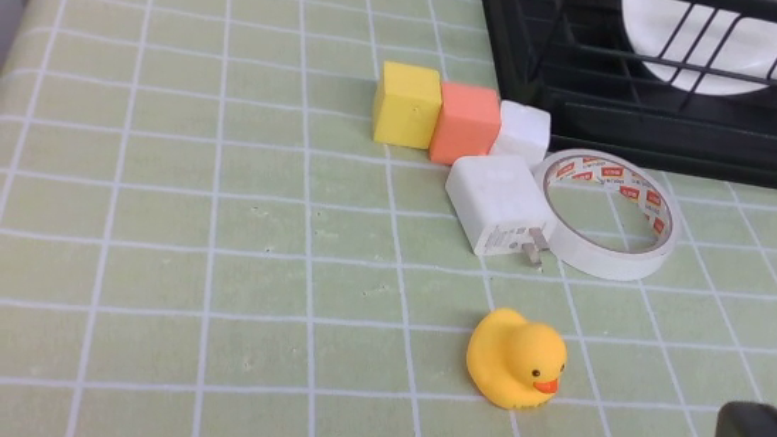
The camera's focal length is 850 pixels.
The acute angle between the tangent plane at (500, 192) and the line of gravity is 89°.
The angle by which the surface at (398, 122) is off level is 87°.
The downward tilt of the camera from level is 44°.
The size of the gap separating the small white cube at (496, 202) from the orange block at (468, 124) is 0.013 meters.
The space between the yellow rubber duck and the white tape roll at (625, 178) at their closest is 0.073 meters.
